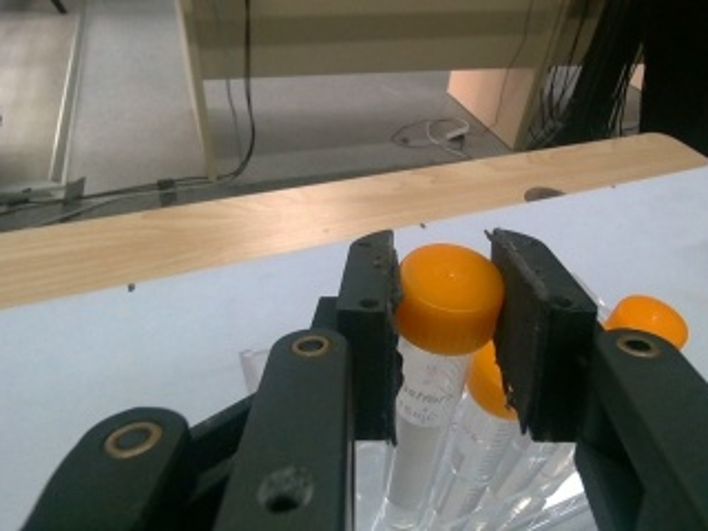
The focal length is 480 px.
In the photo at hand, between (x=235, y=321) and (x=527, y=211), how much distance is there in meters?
0.244

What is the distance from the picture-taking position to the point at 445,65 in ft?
4.970

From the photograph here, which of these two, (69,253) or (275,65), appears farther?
(275,65)

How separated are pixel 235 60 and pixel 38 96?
1113 mm

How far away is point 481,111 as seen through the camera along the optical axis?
2.024 metres

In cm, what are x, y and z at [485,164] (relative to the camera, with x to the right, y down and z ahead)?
(13.2, -10.1, 47.1)

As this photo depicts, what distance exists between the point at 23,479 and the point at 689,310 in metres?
0.383

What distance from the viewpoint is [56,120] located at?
5.980 ft

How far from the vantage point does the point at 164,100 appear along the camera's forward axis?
2.009 metres

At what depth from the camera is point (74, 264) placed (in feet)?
1.105

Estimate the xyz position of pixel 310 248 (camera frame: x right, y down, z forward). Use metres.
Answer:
(-0.029, -0.011, 0.332)

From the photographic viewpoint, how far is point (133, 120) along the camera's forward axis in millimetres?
1866

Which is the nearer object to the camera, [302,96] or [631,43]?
[631,43]

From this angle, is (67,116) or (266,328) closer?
(266,328)

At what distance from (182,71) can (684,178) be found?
2.249 metres

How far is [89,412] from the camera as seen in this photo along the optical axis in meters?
0.236

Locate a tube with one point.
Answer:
(425,388)

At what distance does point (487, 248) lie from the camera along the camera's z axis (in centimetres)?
34.3
